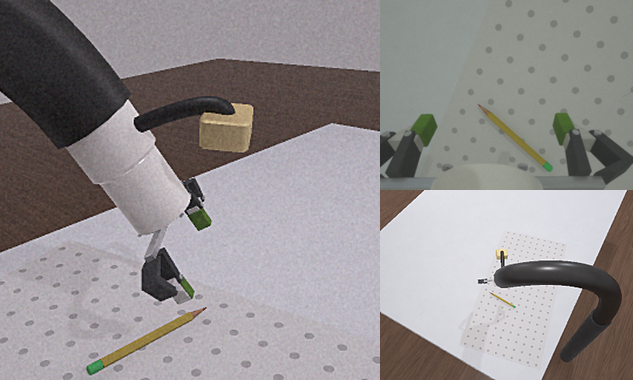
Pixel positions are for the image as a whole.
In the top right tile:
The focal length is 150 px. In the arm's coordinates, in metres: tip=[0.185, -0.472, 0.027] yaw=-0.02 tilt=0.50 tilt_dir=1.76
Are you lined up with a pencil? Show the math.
Pencil: pixel (517, 139)
Spot straight below the gripper: (506, 102)
Error right in the picture ≈ 0.017 m
Error up in the picture ≈ -0.052 m
Picture right, in the arm's axes = (cos(yaw), sin(yaw)) = (cos(-0.02), sin(-0.02)) = (1.000, -0.020)
Picture up, in the arm's axes = (-sin(yaw), cos(yaw)) = (0.020, 1.000)
Move = error right × picture right + error up × picture up = 0.017 × (1.000, -0.020) + (-0.052) × (0.020, 1.000) = (0.016, -0.052) m
New position = tip + move = (0.185, -0.472) + (0.016, -0.052) = (0.201, -0.524) m
Length of the move = √(0.016² + (-0.052)²) = 0.054 m
Lined up (within 0.02 m)? 0.054 ≥ 0.02, so no
